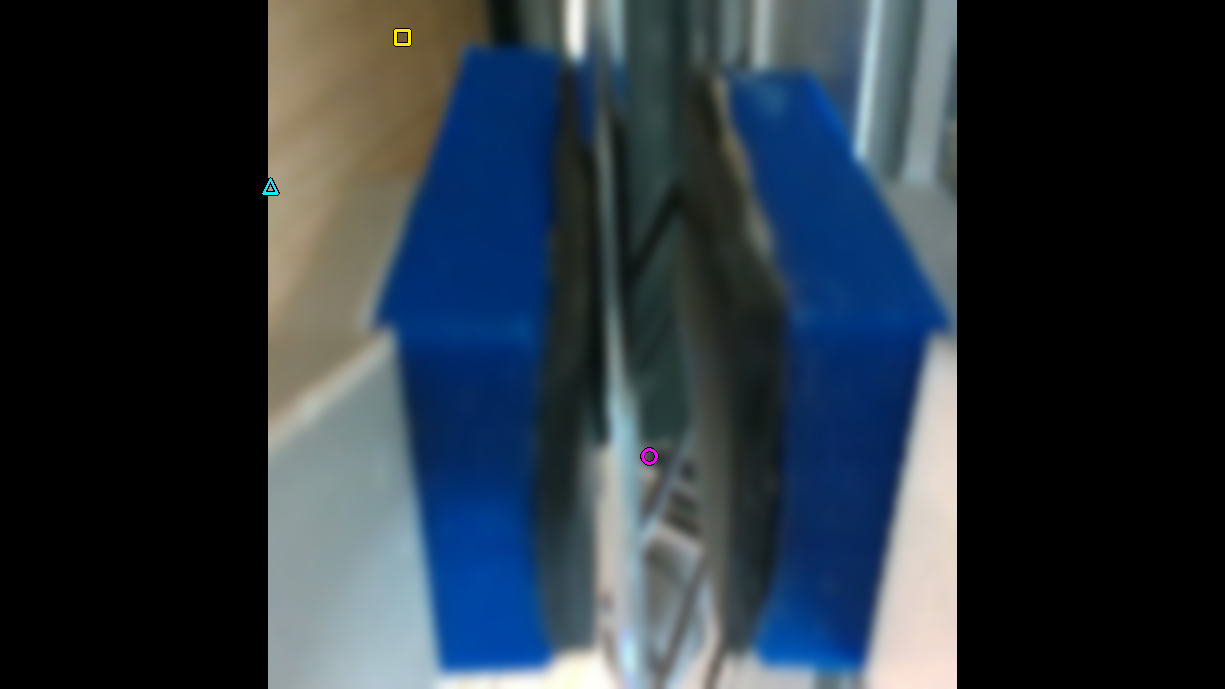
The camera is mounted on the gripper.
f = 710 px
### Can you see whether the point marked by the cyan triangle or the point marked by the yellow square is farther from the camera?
point marked by the yellow square

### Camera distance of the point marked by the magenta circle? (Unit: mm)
256

